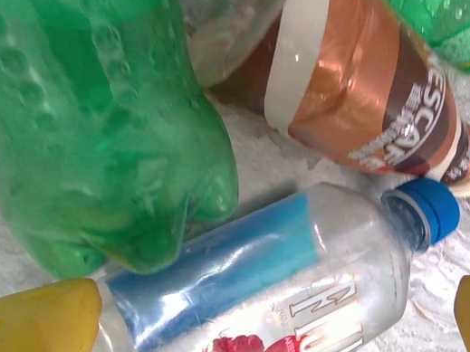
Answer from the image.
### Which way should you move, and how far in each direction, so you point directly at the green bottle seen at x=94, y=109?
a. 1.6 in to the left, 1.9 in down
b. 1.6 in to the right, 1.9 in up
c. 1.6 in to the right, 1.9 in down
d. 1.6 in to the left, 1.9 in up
d

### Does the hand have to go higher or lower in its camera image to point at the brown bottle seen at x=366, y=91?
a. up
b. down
a

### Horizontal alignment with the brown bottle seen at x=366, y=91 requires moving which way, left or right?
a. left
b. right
b

